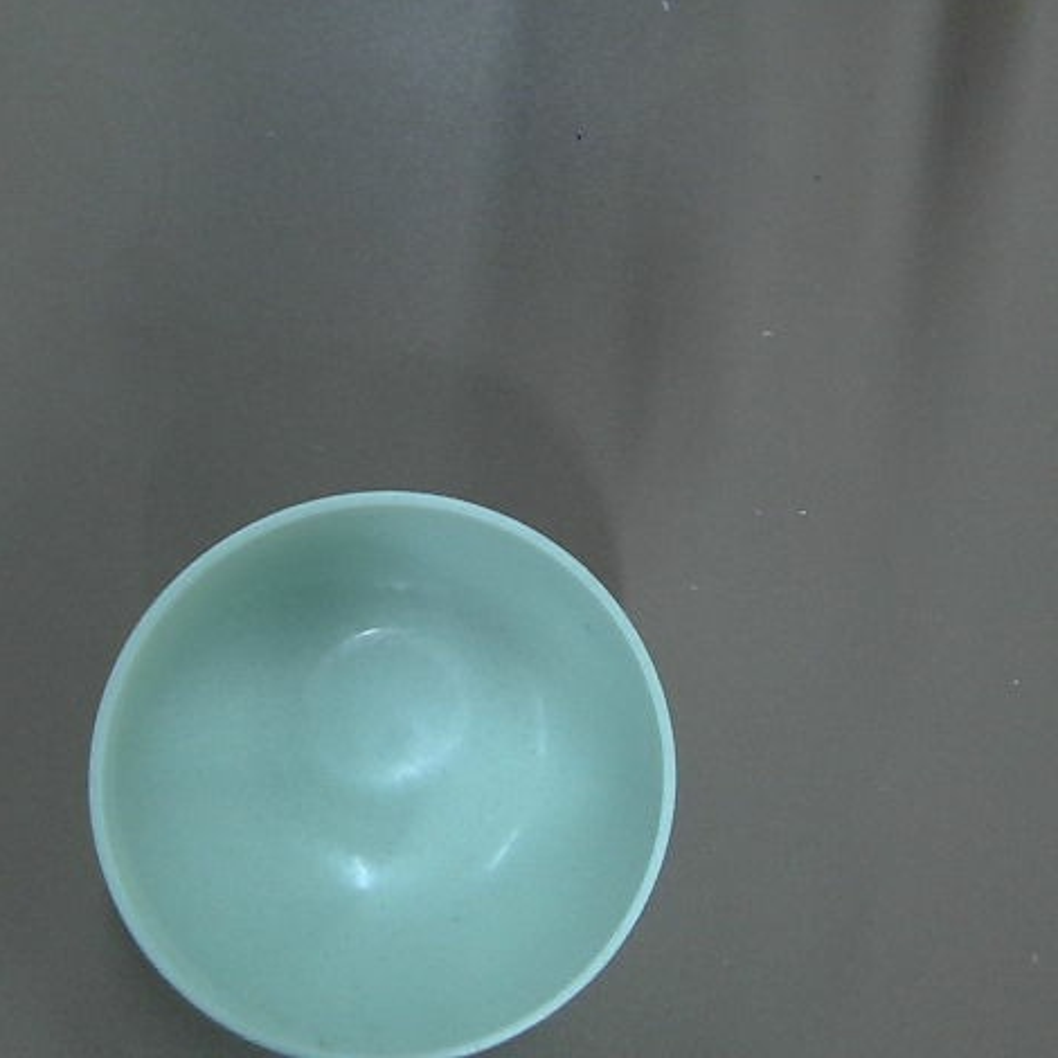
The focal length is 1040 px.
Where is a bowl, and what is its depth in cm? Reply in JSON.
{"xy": [381, 764], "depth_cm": 29.1}
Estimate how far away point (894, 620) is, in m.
0.306
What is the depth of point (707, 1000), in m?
0.307
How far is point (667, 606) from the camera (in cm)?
30.1
